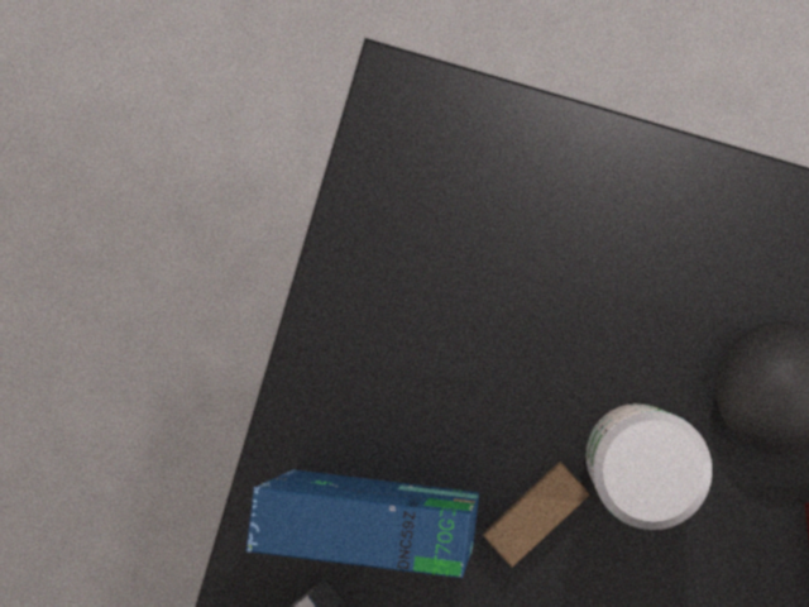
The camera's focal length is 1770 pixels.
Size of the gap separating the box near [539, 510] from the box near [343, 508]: 0.5 cm
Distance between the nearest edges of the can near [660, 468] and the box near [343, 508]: 5.8 cm
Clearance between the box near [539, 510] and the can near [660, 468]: 0.5 cm
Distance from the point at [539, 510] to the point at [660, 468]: 12.6 cm
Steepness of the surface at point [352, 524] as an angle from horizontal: 0°
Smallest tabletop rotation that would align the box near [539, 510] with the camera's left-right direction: 43°
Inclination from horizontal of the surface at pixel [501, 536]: 0°
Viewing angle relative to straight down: 5°
